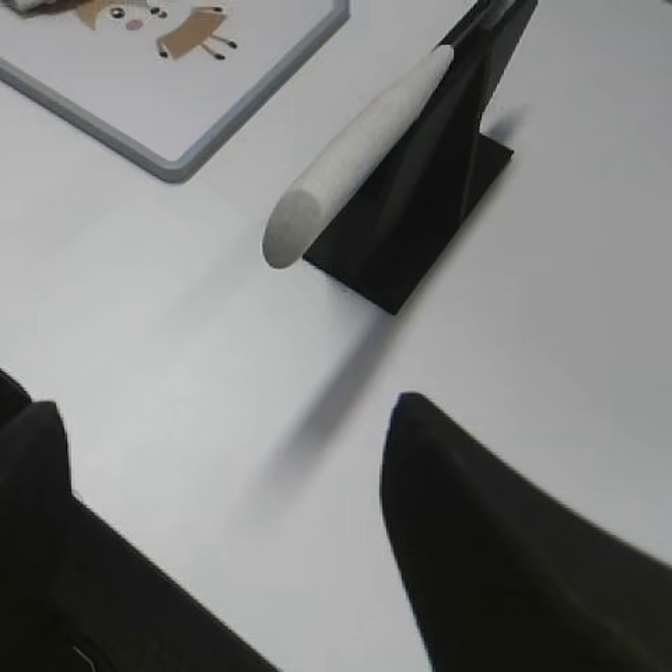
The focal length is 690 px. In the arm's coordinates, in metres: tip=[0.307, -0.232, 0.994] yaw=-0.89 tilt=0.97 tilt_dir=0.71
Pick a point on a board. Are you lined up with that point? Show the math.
Board: pixel (158, 77)
Where the gripper would land if lowered straight down: (244, 623)
Offset right in the image ≈ -0.050 m
Offset up in the image ≈ 0.334 m
Image right, in the arm's axes = (cos(yaw), sin(yaw)) = (cos(-0.89), sin(-0.89)) = (0.629, -0.777)
Image up, in the arm's axes = (-sin(yaw), cos(yaw)) = (0.777, 0.629)
Move = offset right * image right + offset up * image up = -0.050 * (0.629, -0.777) + 0.334 * (0.777, 0.629) = (0.228, 0.249) m
Target = tip + move = (0.307, -0.232) + (0.228, 0.249) = (0.535, 0.017) m
Distance to move = sqrt(0.228^2 + 0.249^2) = 0.338 m
Lined up (within 0.02 m)? 0.338 >= 0.02, so no
